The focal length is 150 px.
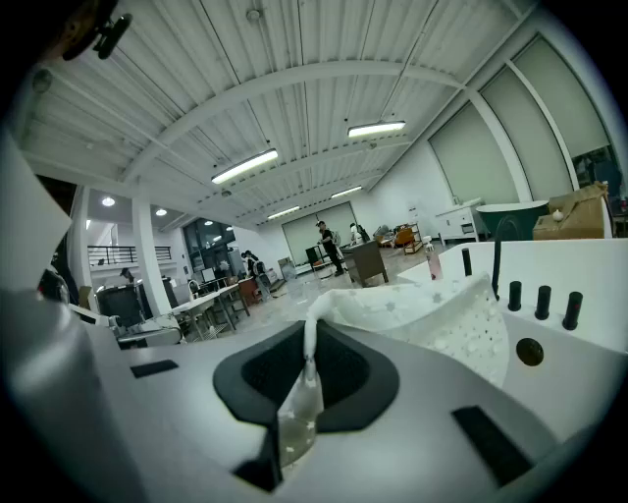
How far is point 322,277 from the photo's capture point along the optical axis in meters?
4.714

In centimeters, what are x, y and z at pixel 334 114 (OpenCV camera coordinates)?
(38.8, -233.1, 205.0)

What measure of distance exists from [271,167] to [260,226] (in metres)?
2.726

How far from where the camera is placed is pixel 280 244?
543.4cm

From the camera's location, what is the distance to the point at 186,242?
192.62 inches

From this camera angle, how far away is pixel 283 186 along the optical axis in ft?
13.795

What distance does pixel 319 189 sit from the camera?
513.2 cm

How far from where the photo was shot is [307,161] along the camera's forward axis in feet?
10.293

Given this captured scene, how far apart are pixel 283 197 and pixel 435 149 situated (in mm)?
4828

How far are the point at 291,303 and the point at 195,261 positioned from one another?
4.415 m

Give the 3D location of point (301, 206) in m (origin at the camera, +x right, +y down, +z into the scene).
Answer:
(-0.374, -1.553, 5.391)

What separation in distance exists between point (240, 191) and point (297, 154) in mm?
1562

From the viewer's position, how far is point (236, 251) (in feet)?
16.277

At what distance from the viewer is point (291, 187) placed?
4506 mm

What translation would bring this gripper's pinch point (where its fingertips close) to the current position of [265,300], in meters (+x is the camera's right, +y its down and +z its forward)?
(-1.400, 1.510, 4.166)

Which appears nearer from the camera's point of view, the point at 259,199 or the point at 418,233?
the point at 418,233

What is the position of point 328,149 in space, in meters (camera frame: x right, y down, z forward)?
(0.385, -2.314, 3.100)

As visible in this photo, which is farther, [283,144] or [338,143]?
[338,143]

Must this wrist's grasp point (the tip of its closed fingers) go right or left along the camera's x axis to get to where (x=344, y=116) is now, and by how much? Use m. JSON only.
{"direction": "right", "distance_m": 0.609}

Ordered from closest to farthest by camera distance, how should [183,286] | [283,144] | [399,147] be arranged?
[183,286]
[283,144]
[399,147]

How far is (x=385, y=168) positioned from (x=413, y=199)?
63.41 inches

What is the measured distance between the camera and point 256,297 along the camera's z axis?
443.4 cm

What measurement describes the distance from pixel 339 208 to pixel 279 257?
2904 millimetres

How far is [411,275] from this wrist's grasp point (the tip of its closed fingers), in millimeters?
1053

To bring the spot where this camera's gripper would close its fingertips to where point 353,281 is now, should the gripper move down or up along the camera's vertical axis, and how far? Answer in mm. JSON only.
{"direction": "down", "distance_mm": 698}

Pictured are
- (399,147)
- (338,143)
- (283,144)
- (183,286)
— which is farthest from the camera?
(399,147)

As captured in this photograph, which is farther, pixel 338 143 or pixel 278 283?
pixel 278 283
